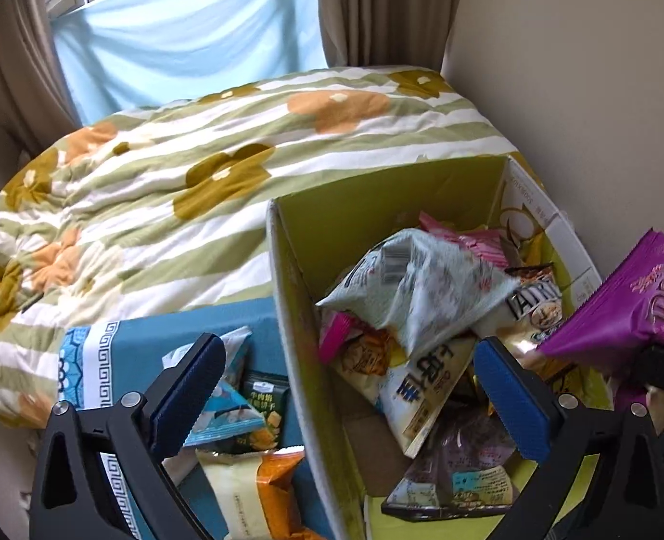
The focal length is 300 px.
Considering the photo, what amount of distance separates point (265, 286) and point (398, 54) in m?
1.169

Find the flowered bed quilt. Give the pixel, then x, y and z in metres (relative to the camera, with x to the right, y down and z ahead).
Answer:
(207, 161), at (-0.360, -0.303, 0.754)

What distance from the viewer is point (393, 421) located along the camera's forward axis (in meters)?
0.207

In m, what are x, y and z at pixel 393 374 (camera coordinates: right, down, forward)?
(0.048, 0.084, 0.224)

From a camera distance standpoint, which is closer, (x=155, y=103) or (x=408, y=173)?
(x=408, y=173)

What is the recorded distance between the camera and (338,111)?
0.804 metres

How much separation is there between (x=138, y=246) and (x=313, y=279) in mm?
599

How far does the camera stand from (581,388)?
0.206 meters

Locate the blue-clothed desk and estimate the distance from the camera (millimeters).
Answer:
(144, 344), 337 millimeters

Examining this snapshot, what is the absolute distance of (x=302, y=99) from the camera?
822 mm

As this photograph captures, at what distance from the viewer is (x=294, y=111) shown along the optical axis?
2.611 ft

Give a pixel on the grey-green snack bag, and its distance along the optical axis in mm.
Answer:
(419, 291), 196 mm

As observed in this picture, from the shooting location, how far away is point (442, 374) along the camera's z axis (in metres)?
0.215

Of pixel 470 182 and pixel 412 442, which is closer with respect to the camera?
pixel 412 442

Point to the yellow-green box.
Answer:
[299, 267]

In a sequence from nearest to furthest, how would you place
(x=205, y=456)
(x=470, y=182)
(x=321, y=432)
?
(x=321, y=432), (x=205, y=456), (x=470, y=182)

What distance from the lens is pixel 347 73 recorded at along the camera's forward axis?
991 millimetres

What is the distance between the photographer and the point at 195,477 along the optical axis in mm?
249

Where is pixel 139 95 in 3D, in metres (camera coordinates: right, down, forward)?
(-0.925, -0.798, 0.991)

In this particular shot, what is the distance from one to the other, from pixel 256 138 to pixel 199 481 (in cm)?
81.3

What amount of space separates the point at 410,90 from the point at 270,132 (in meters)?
0.536
